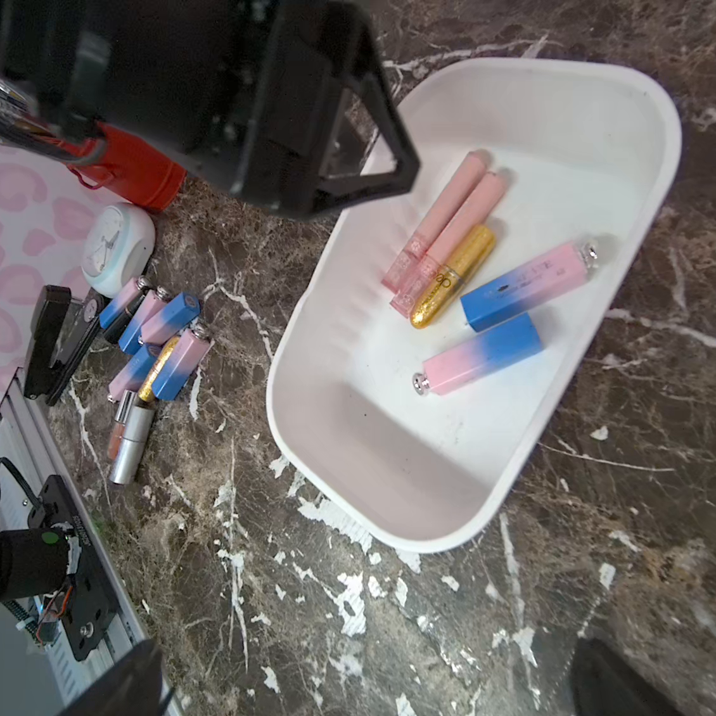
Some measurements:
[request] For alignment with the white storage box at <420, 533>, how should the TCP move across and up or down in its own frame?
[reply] right: 27 mm, down: 75 mm
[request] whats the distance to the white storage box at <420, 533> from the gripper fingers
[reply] around 128 mm
